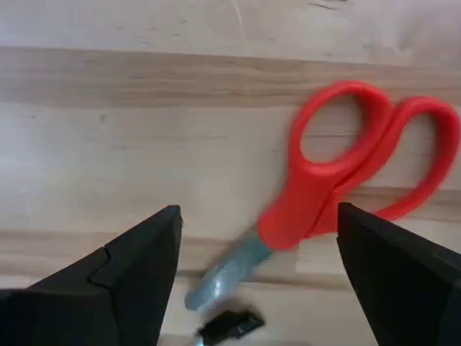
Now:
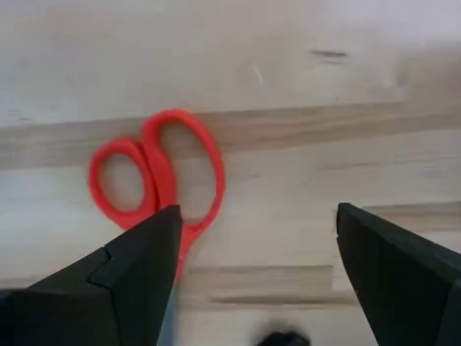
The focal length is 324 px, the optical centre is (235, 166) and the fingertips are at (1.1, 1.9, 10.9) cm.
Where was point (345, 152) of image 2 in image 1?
[326, 121]
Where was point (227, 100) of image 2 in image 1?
[197, 40]
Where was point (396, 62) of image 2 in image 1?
[403, 17]
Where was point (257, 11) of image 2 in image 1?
out of view
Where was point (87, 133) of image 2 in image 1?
[45, 63]
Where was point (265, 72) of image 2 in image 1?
[246, 10]
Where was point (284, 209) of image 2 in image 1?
[250, 179]
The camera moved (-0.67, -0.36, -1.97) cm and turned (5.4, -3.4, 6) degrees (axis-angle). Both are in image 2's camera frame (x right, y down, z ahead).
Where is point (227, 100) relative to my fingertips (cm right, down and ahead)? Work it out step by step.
In image 1: (197, 40)
Lens distortion: small
With the camera's turn undone = (197, 40) rotated by (-5.4, 3.4, -6) degrees = (206, 78)
Parallax in y = 78 − 100 = -22 px
Pixels from centre = 78 − 166 = -88 px
Depth = (focal length × move down − pixels from centre × move ahead) / parallax = (324 × (-0.36) − (-88) × (-1.97)) / (-22) = (-116.64 − 173.36) / (-22) = -290 / (-22) = 13.2 cm
Right of the camera = (x − centre x) × depth / focal length = (227 − 235) × 13.2 / 324 = -0.3 cm
Down from the camera = (y − centre y) × depth / focal length = (100 − 166) × 13.2 / 324 = -2.7 cm
From the fingertips = (right, down, depth) − fingertips = (-0.3, -2.7, 13.2) − (1.1, 1.9, 10.9) = (-1.4, -4.6, 2.3) cm
Is that point where the fingertips would close? no
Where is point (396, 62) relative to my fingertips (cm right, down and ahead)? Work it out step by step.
In image 1: (403, 17)
Lens distortion: small
With the camera's turn undone = (403, 17) rotated by (-5.4, 3.4, -6) degrees = (406, 31)
Parallax in y = 31 − 62 = -31 px
Pixels from centre = 31 − 166 = -135 px
Depth = (focal length × move down − pixels from centre × move ahead) / parallax = (324 × (-0.36) − (-135) × (-1.97)) / (-31) = (-116.64 − 265.95) / (-31) = -382.59 / (-31) = 12.3 cm
Right of the camera = (x − centre x) × depth / focal length = (396 − 235) × 12.3 / 324 = 6.1 cm
Down from the camera = (y − centre y) × depth / focal length = (62 − 166) × 12.3 / 324 = -3.9 cm
From the fingertips = (right, down, depth) − fingertips = (6.1, -3.9, 12.3) − (1.1, 1.9, 10.9) = (5.0, -5.8, 1.4) cm
Is that point where the fingertips would close? no
